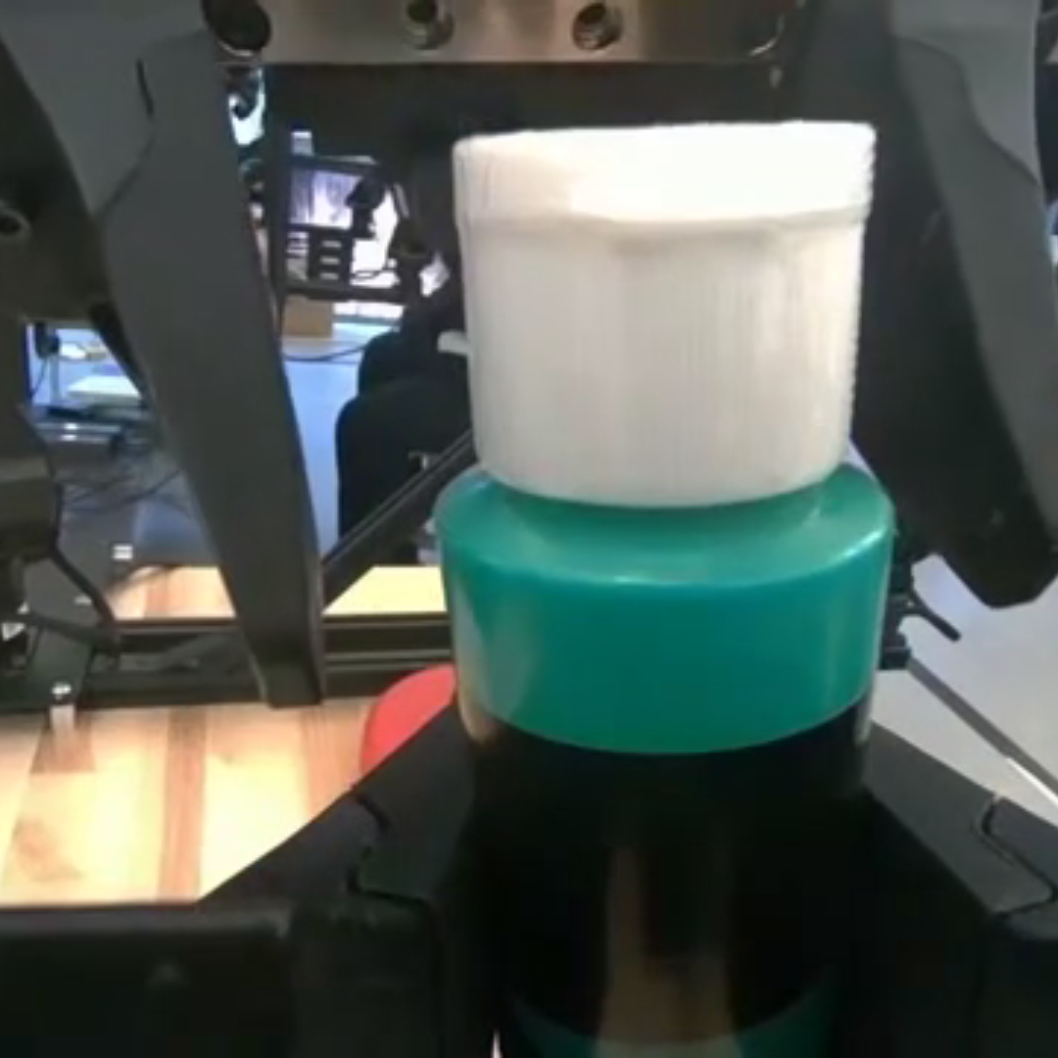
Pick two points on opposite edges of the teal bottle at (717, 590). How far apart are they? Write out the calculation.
Physical size ≈ 3.1 cm
Endpoints: (445, 590), (883, 590)
Apparent size = 883 - 445 = 438 px
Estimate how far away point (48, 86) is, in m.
0.080
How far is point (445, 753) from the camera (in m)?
0.081
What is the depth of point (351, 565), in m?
0.573
